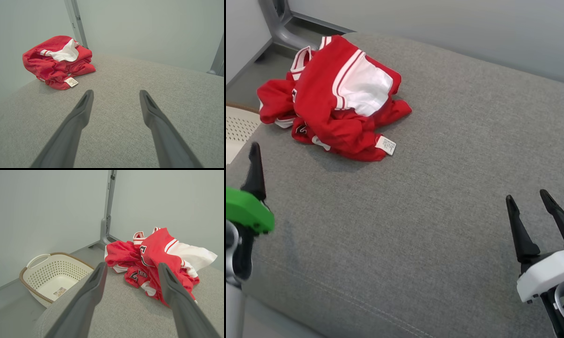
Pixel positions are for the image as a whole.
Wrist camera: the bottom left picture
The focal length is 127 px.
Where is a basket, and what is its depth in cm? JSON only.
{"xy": [51, 274], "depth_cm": 68.4}
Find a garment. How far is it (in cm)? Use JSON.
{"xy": [153, 261], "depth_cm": 22.7}
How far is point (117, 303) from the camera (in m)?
0.270
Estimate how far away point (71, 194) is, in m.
0.588
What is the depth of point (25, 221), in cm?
48.0
